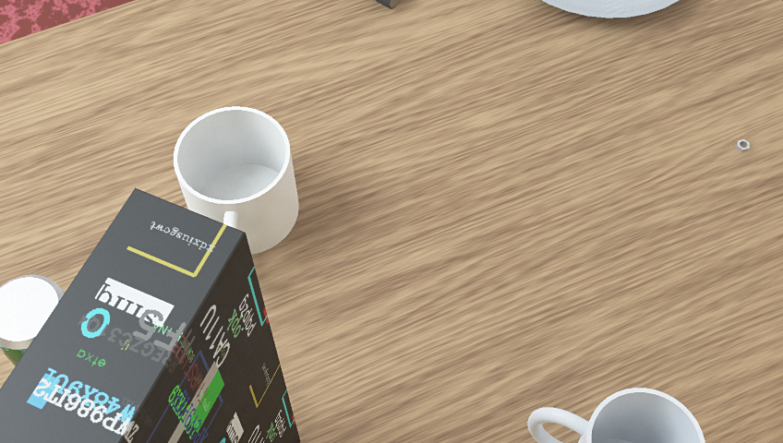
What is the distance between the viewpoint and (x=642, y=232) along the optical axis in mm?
831

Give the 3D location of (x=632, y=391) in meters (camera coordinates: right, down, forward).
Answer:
(0.157, 0.110, 0.657)

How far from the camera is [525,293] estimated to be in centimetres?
80.4

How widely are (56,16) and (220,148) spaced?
120.5cm

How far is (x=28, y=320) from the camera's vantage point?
25.49 inches

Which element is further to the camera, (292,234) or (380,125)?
(380,125)

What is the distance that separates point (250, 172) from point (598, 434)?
1.166 ft

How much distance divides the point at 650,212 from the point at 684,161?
0.204 feet

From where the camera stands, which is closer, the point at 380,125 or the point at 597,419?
the point at 597,419

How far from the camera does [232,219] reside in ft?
2.477

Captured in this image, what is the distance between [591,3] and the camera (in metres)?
0.936

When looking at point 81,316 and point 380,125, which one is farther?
point 380,125

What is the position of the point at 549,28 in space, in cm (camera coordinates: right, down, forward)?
(14.7, -17.9, 93.8)

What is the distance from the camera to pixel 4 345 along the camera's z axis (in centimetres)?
64.2

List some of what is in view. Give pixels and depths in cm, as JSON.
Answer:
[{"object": "mug", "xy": [239, 170], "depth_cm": 85.7}]

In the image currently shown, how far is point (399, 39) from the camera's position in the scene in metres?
0.932

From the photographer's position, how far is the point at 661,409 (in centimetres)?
67.1

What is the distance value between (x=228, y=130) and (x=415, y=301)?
0.203 meters
